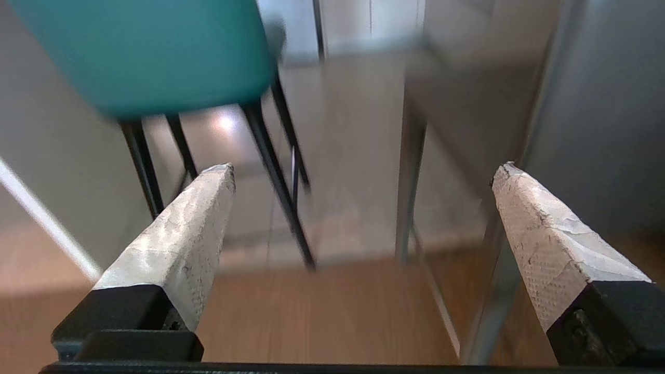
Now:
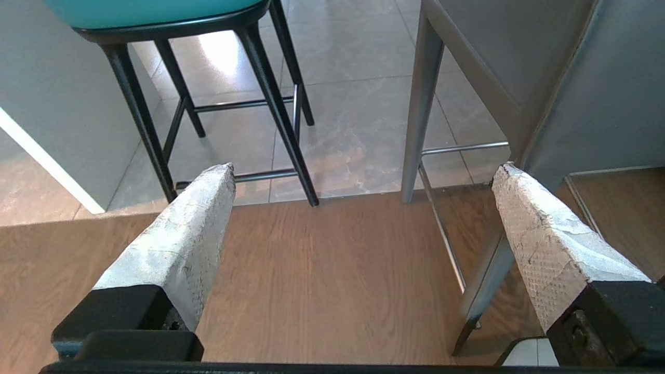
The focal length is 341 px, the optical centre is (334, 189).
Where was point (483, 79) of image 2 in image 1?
[456, 158]
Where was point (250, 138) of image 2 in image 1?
[249, 203]
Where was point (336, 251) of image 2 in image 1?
[334, 313]
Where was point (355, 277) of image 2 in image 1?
[352, 340]
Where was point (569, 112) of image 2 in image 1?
hidden
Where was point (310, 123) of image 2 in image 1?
[307, 188]
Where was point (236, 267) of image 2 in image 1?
[233, 332]
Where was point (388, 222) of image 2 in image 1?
[383, 283]
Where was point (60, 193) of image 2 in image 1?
[61, 259]
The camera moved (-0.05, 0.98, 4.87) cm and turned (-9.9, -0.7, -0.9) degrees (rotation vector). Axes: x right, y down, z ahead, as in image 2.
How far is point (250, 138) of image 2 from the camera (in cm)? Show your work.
Match in image 1: (249, 203)
Lens distortion: small
Corrected for the turn = (249, 203) rotated by (9.9, 0.7, 0.9) degrees = (253, 143)
Parallax in y = 143 - 138 = 5 px, too small to triangulate
Depth ~ 120.8 cm
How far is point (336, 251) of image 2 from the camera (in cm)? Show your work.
Match in image 1: (334, 313)
Lens distortion: small
Corrected for the turn = (334, 313) rotated by (9.9, 0.7, 0.9) degrees = (337, 250)
Parallax in x = 337 - 336 = 1 px, too small to triangulate
Depth ~ 88.6 cm
